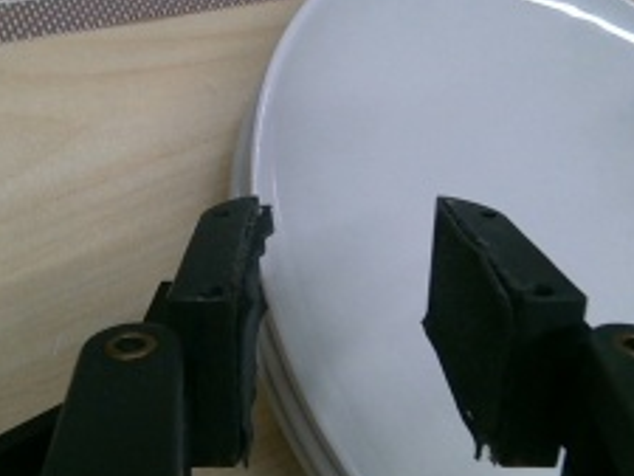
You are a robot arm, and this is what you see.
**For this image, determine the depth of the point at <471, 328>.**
Approximately 0.085 m

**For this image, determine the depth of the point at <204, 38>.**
Approximately 0.177 m

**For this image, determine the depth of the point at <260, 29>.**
Approximately 0.187 m

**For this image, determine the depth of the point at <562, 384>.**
Approximately 0.077 m

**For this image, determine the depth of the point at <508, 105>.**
Approximately 0.203 m

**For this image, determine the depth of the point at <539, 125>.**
Approximately 0.207 m

